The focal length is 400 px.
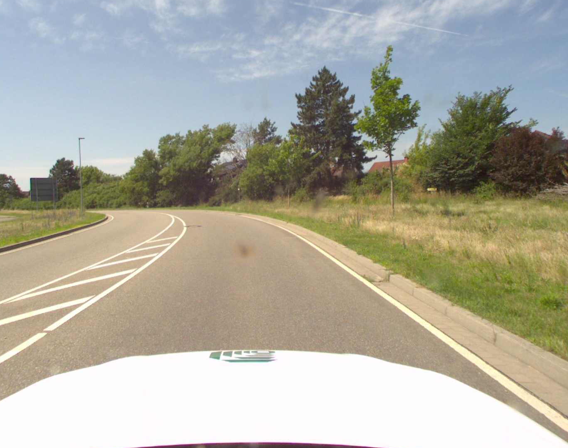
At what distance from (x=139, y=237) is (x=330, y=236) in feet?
23.8

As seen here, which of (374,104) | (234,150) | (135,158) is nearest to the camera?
(374,104)

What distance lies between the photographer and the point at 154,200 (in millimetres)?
61062

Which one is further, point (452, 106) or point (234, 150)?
point (234, 150)

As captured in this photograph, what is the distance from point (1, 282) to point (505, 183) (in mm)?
30719

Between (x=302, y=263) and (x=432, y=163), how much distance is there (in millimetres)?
27474

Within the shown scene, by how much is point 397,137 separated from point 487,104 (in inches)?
834

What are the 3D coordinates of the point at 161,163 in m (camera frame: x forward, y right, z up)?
(62.36, -19.65, 9.63)

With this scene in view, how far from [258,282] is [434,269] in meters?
2.99

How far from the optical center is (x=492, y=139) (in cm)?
3146

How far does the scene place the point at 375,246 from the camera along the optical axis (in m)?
10.1

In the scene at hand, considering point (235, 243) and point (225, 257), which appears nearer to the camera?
point (225, 257)

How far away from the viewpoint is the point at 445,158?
33.0m

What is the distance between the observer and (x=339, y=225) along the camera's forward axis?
52.3 ft

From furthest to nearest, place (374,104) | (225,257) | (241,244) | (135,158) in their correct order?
(135,158), (374,104), (241,244), (225,257)

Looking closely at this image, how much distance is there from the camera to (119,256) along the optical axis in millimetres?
10286

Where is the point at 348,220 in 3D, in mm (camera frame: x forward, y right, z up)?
(17403, 2607, 191)

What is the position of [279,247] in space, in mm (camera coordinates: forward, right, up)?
(11579, -175, -640)

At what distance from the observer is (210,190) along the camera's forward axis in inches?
2165

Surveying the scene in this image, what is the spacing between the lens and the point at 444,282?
6.19 metres

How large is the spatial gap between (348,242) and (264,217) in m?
13.5

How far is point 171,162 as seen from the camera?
177 feet

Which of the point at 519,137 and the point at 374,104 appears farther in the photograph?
the point at 519,137
